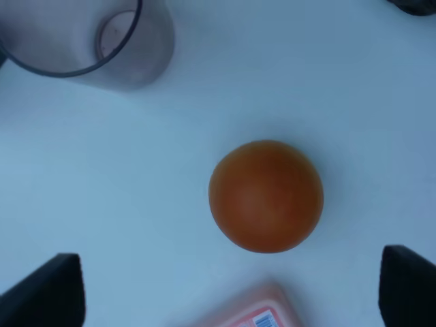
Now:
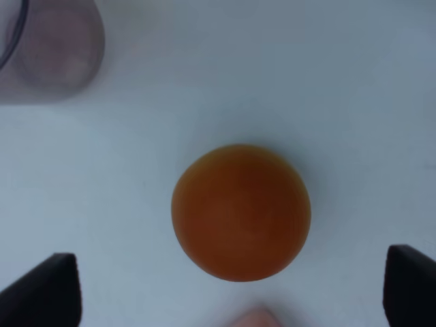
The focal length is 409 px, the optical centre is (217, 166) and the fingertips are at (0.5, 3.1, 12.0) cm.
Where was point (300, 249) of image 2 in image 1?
[311, 231]
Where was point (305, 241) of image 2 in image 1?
[314, 226]
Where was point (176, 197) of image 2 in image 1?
[214, 179]
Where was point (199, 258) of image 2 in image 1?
[228, 229]
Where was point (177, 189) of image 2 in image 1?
[215, 172]
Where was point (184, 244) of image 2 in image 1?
[217, 217]
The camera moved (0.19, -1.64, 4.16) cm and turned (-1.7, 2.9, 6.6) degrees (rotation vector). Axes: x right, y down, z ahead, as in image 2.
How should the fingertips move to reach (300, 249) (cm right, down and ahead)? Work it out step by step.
Match in image 1: (311, 231)
Lens distortion: small
Without the rotation = (311, 231) rotated by (1.7, -2.9, -6.6) degrees = (295, 208)
Parallax in y = 208 - 249 = -41 px
Pixels from centre = 208 - 166 = 42 px
Depth = (focal length * move down - pixels from centre * move ahead) / parallax = (409 * (-1.64) - 42 * 4.16) / (-41) = (-670.76 - 174.72) / (-41) = -845.48 / (-41) = 20.6 cm
Right of the camera = (x - centre x) * depth / focal length = (300 - 217) * 20.6 / 409 = 4.2 cm
Down from the camera = (y - centre y) * depth / focal length = (249 - 166) * 20.6 / 409 = 4.2 cm
From the fingertips = (right, down, depth) - fingertips = (4.2, 4.2, 20.6) - (0.5, 3.1, 12.0) = (3.7, 1.1, 8.6) cm
Would closing now pinch that exact spot? no
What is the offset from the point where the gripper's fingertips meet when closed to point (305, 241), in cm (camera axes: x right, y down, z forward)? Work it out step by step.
Match in image 1: (314, 226)
Lens distortion: small
Without the rotation = (314, 226) rotated by (1.7, -2.9, -6.6) degrees = (298, 203)
Parallax in y = 203 - 241 = -38 px
Pixels from centre = 203 - 166 = 37 px
Depth = (focal length * move down - pixels from centre * move ahead) / parallax = (409 * (-1.64) - 37 * 4.16) / (-38) = (-670.76 - 153.92) / (-38) = -824.68 / (-38) = 21.7 cm
Right of the camera = (x - centre x) * depth / focal length = (305 - 217) * 21.7 / 409 = 4.7 cm
Down from the camera = (y - centre y) * depth / focal length = (241 - 166) * 21.7 / 409 = 4.0 cm
From the fingertips = (right, down, depth) - fingertips = (4.7, 4.0, 21.7) - (0.5, 3.1, 12.0) = (4.2, 0.9, 9.7) cm
Would closing now pinch that exact spot? no
